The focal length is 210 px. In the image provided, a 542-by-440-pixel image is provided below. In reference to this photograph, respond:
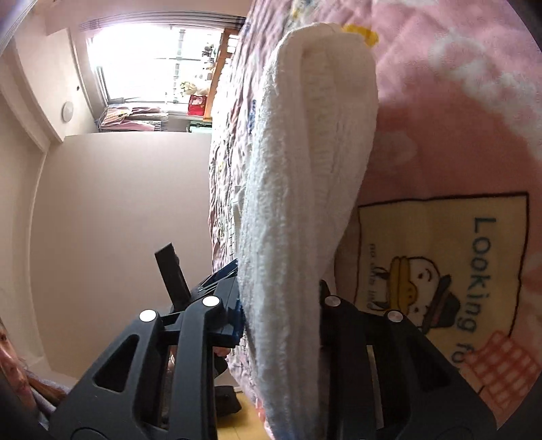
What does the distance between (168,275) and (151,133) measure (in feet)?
7.333

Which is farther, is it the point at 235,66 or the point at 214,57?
the point at 214,57

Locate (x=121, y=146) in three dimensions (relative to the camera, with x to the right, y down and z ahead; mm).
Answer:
(-1609, -696, 1711)

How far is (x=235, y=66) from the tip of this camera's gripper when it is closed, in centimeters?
115.0

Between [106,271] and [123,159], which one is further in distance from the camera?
[123,159]

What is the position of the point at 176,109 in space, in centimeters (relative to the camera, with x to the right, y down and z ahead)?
(-133.6, -141.8, 242.1)

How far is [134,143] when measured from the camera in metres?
1.782

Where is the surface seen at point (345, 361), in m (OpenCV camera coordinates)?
(0.022, 0.047, 0.051)

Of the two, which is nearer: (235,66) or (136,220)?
(235,66)

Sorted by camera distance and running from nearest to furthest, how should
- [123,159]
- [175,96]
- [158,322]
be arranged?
[158,322]
[123,159]
[175,96]

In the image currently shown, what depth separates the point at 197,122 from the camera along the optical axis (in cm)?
240.7

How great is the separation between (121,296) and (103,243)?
516 millimetres

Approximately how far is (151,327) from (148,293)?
196.3cm

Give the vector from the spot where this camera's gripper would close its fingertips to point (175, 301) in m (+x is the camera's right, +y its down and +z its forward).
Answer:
(-0.126, 0.078, 0.101)

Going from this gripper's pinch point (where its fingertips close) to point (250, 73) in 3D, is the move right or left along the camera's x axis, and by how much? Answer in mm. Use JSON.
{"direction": "left", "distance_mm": 87}

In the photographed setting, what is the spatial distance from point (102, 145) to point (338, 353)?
99.96 inches

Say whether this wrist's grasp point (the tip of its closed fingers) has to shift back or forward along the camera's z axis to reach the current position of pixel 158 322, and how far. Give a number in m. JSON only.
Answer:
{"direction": "back", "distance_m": 0.062}

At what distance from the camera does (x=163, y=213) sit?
178.5 centimetres

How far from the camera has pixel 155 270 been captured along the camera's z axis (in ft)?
5.367

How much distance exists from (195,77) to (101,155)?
1337 millimetres

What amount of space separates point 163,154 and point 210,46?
1.256 meters

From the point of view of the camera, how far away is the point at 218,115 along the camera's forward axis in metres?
1.264

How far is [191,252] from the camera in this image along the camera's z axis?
181.3 cm

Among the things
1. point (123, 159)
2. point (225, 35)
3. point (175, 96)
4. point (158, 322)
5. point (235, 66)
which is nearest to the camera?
point (158, 322)

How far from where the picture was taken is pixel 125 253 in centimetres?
154.5

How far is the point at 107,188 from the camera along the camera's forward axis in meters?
1.580

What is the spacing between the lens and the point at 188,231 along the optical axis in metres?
1.842
